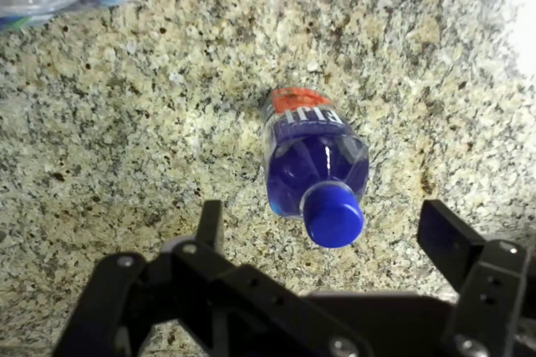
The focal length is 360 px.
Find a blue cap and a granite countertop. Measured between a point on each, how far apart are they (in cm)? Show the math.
Blue cap: pixel (335, 218), depth ≈ 18.6 cm
Granite countertop: pixel (108, 148), depth ≈ 35.7 cm
Gap in the image plane ≈ 19.1 cm
Depth gap = 35.7 - 18.6 = 17.1 cm
Straight-line distance = sqrt(gap in the image plane^2 + depth gap^2) = sqrt(19.1^2 + 17.1^2) = 25.6 cm
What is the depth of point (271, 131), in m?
0.256
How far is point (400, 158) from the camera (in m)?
0.369
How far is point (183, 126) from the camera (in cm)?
34.9
